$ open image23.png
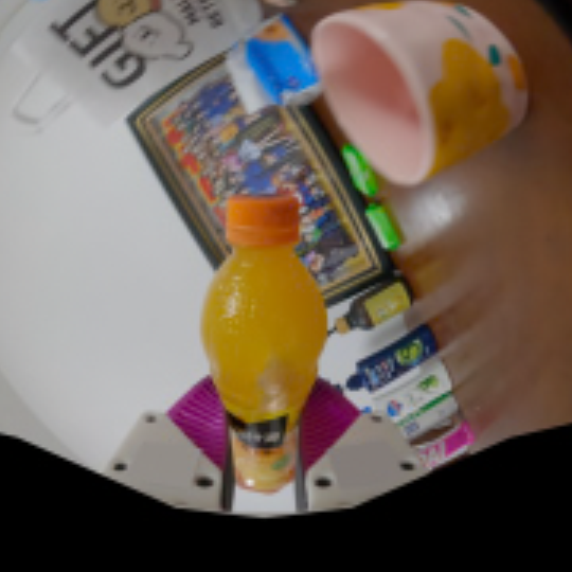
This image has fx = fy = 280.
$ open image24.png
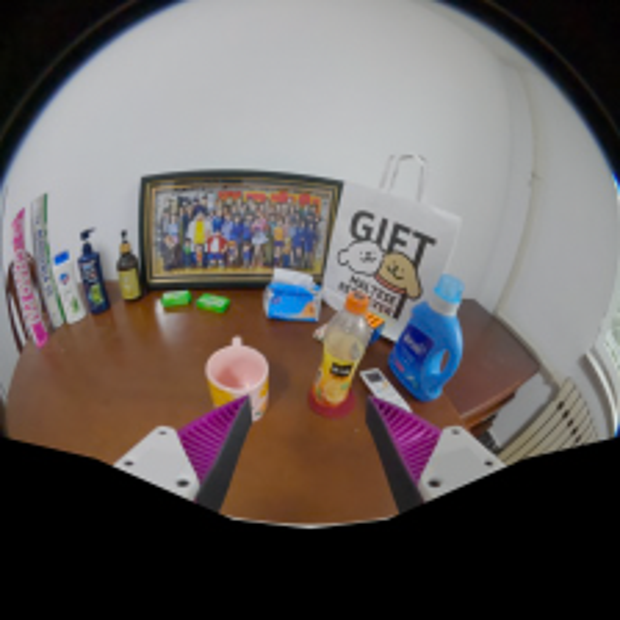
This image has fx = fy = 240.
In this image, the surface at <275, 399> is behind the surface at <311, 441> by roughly 6.3 cm.
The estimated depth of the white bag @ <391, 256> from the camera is 53.7 cm.
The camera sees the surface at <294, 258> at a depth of 74.2 cm.
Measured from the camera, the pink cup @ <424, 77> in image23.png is 6.5 cm away.
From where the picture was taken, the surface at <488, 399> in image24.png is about 53.4 cm away.
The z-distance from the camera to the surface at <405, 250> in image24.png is 50.8 cm.
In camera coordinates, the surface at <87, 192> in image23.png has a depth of 57.3 cm.
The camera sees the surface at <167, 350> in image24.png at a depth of 45.4 cm.
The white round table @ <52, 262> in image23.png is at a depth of 63.8 cm.
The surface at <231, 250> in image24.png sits 67.0 cm from the camera.
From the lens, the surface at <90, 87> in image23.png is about 27.5 cm away.
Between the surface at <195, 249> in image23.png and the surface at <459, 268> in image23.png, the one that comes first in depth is the surface at <459, 268> in image23.png.
